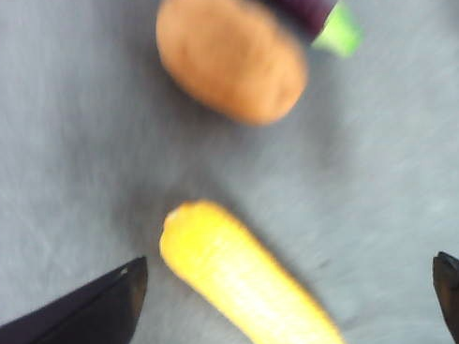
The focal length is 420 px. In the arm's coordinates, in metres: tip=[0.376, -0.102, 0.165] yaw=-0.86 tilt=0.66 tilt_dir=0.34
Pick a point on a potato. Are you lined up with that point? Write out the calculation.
Potato: pixel (230, 49)
Where the gripper would land if lowered straight down: (239, 278)
Gap right in the picture ≈ -0.011 m
Gap up in the picture ≈ 0.127 m
Picture right, in the arm's axes = (cos(yaw), sin(yaw)) = (cos(-0.86), sin(-0.86)) = (0.652, -0.758)
Picture up, in the arm's axes = (-sin(yaw), cos(yaw)) = (0.758, 0.652)
Move = gap right × picture right + gap up × picture up = -0.011 × (0.652, -0.758) + 0.127 × (0.758, 0.652) = (0.089, 0.091) m
New position = tip + move = (0.376, -0.102) + (0.089, 0.091) = (0.465, -0.011) m
Distance to move = √(0.089² + 0.091²) = 0.127 m
Lined up (within 0.02 m)? 0.127 ≥ 0.02, so no
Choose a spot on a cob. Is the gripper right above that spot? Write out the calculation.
Cob: pixel (255, 291)
Where the gripper would land if lowered straight down: (239, 278)
Gap right in the picture ≈ 0.010 m
Gap up in the picture ≈ -0.007 m
Picture right, in the arm's axes = (cos(yaw), sin(yaw)) = (cos(-0.86), sin(-0.86)) = (0.652, -0.758)
Picture up, in the arm's axes = (-sin(yaw), cos(yaw)) = (0.758, 0.652)
Move = gap right × picture right + gap up × picture up = 0.010 × (0.652, -0.758) + (-0.007) × (0.758, 0.652) = (0.001, -0.012) m
New position = tip + move = (0.376, -0.102) + (0.001, -0.012) = (0.377, -0.114) m
Distance to move = √(0.001² + (-0.012)²) = 0.012 m
Lined up (within 0.02 m)? 0.012 < 0.02, so yes
